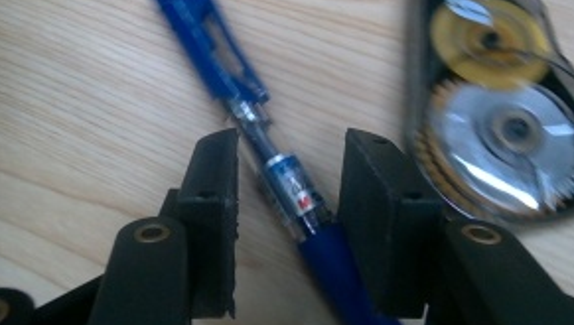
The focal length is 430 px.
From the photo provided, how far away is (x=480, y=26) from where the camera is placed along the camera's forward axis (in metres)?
0.120

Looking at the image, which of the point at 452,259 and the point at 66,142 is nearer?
the point at 452,259

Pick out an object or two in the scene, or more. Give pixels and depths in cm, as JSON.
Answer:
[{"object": "pen", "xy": [265, 148], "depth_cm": 11.3}, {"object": "correction tape roller", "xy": [505, 97], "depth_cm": 11.3}]

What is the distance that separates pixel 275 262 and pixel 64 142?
6.6cm

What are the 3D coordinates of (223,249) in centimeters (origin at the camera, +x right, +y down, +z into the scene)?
(-1.1, 1.5, 7.5)

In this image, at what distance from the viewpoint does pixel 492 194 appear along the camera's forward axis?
107mm

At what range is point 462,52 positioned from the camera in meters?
0.118

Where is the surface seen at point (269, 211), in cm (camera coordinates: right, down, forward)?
(-0.5, 1.3, 11.2)

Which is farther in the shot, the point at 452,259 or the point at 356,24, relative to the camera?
the point at 356,24

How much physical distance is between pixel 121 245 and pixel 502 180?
8.8 centimetres

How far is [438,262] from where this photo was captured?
0.073 m

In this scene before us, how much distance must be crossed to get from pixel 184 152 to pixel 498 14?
0.094 metres

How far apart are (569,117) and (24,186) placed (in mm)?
140

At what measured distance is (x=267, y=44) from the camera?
128mm

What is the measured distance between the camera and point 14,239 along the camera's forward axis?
4.03 inches

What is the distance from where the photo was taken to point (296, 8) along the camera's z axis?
0.439 ft

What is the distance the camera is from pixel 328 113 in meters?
0.123

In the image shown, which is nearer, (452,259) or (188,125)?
(452,259)
